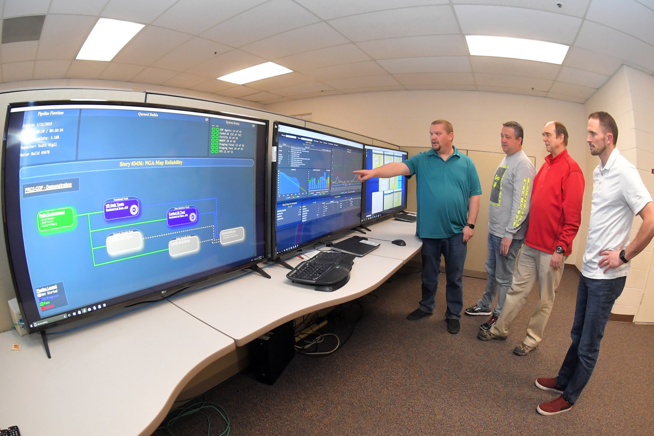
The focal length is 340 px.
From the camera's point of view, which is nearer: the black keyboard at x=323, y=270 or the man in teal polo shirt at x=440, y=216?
The black keyboard is the nearer one.

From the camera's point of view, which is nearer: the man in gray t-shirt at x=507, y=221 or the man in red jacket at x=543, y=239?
The man in red jacket is the nearer one.

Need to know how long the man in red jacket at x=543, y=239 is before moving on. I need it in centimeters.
It's 181.5 centimeters long.

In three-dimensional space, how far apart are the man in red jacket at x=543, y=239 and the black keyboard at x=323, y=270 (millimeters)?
approx 1813 millimeters

